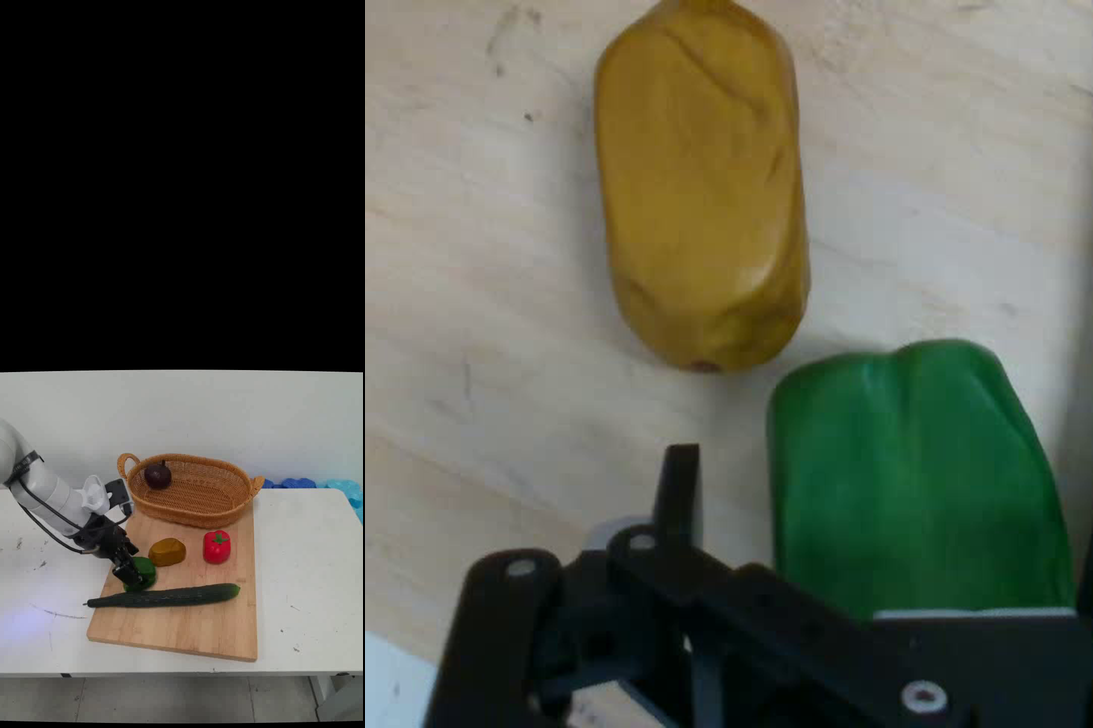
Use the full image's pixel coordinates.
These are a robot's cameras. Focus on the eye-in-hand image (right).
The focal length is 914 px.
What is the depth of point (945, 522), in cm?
18.6
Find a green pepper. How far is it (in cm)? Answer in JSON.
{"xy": [917, 477], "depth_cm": 18.8}
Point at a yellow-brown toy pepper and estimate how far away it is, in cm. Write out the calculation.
Pixel: (704, 182)
Endpoints: (603, 192), (803, 179)
Apparent size = sqrt((803 - 603)^2 + (192 - 179)^2) = 200 px
True size: about 4.4 cm
Depth = focal length * true size / apparent size = 914 * 4.4 / 200 = 20.1 cm
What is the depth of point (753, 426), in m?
0.239
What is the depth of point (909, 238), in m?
0.249
